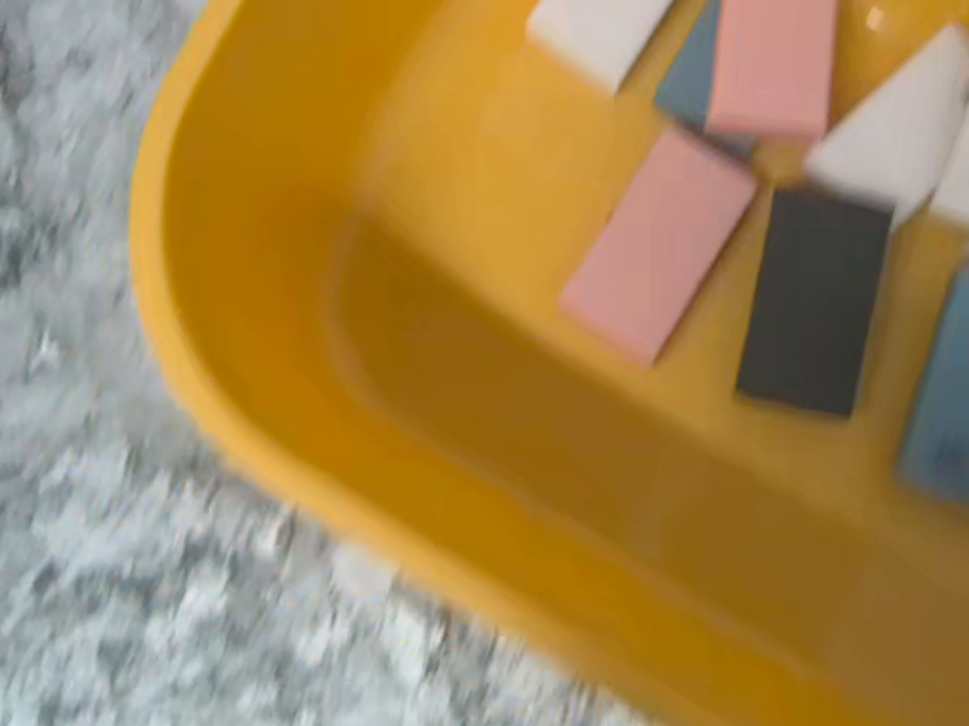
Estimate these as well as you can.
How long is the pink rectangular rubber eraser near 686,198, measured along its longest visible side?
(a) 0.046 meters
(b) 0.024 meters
(a) 0.046 meters
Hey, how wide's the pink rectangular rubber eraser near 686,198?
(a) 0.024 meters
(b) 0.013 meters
(a) 0.024 meters
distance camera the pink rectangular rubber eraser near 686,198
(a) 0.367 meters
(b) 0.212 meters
(b) 0.212 meters
